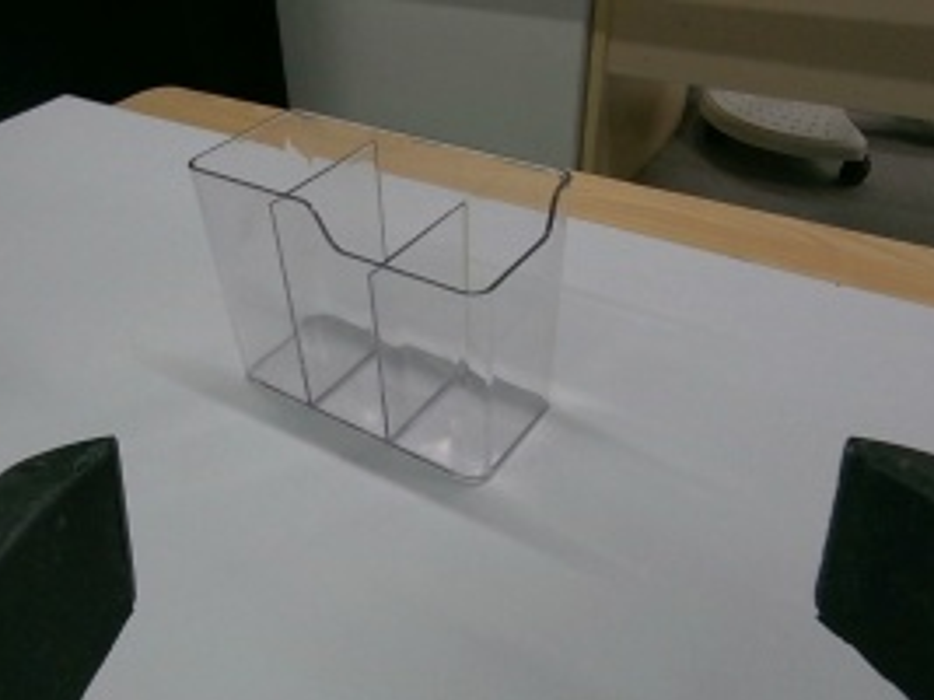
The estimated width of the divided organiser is 133 millimetres.
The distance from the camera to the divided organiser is 271 millimetres.
